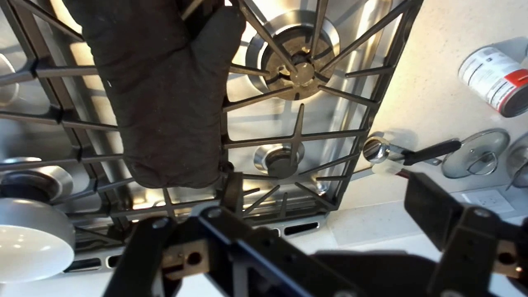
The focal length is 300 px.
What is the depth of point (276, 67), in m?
0.459
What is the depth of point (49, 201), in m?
0.514
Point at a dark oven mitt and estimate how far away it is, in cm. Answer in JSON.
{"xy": [163, 70], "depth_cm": 35.6}
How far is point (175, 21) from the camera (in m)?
0.322
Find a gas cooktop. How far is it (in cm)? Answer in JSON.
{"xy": [310, 75], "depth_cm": 47.1}
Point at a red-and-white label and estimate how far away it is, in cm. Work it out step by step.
Pixel: (492, 73)
Edge pixels: (470, 55), (514, 91)
Apparent size = √((514 − 470)² + (91 − 55)²) = 57 px
Actual size ≈ 9.8 cm
Distance from the camera = focal length × actual size ÷ apparent size = 300 × 9.8 ÷ 57 = 51.6 cm
